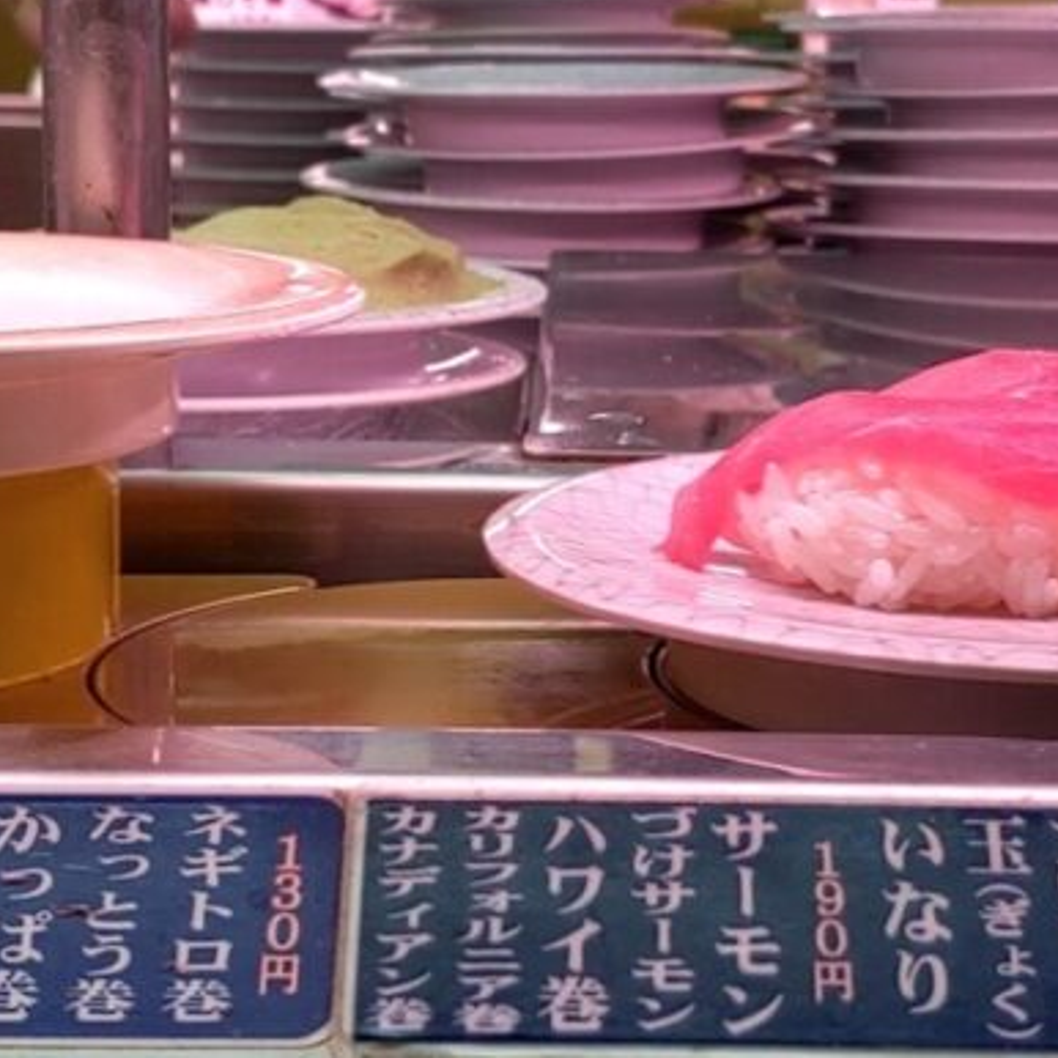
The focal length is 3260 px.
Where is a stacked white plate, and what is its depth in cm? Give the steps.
Position in the image: (568, 152)
Opposite edges: (305, 176), (809, 130)
Size in pixels = √((809 − 305)² + (176 − 130)²) = 506 px
Real size ≈ 15.4 cm
Depth = focal length × real size ÷ size in pixels = 3260 × 15.4 ÷ 506 = 99.2 cm
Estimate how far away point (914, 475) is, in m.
0.42
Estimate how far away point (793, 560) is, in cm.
43.0
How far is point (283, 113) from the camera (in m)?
1.21
